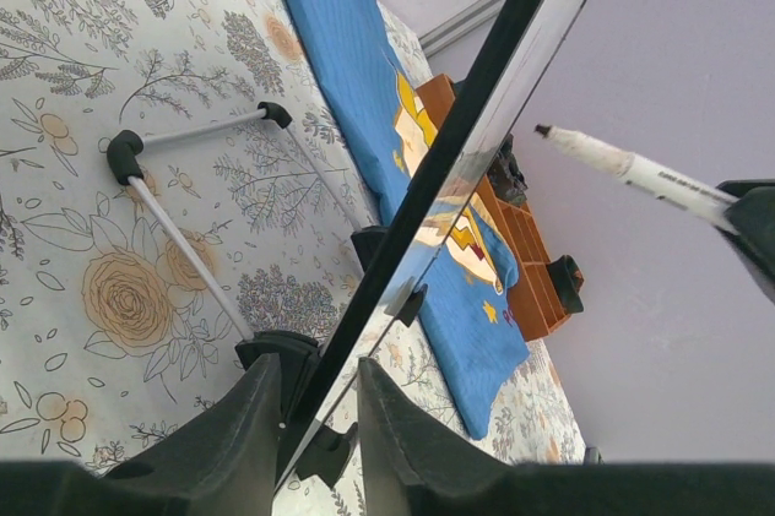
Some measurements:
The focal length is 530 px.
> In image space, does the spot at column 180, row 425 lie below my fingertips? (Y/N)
Y.
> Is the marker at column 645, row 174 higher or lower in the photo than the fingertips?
In the photo, the marker at column 645, row 174 appears higher than the fingertips.
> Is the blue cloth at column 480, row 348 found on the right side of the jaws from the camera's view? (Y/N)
Y
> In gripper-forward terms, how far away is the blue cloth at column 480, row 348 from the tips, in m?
The remaining forward travel before the fingers are even with the blue cloth at column 480, row 348 is 0.193 m.
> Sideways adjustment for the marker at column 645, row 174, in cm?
The lateral shift required before the jaws line up with the marker at column 645, row 174 is 10.7 cm right.
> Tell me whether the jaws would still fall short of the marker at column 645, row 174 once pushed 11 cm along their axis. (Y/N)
N
